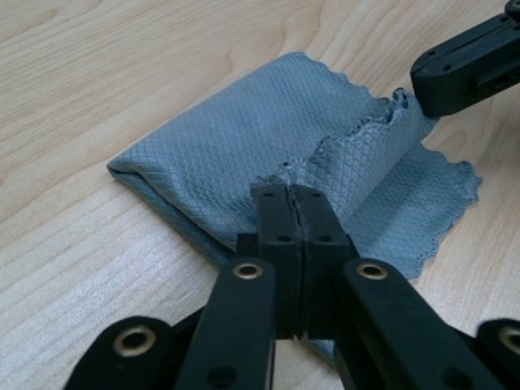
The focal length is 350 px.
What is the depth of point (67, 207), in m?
0.139
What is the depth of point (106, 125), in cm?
16.4
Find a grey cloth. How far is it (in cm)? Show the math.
Location: (294, 125)
Edges: (215, 96), (420, 269)
Span in the image = √((420 − 215)² + (269 − 96)²) = 268 px
Actual span ≈ 12.2 cm
Distance from the camera = focal length × actual span ÷ span in the image = 350 × 12.2 ÷ 268 = 15.9 cm
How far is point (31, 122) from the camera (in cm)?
16.0
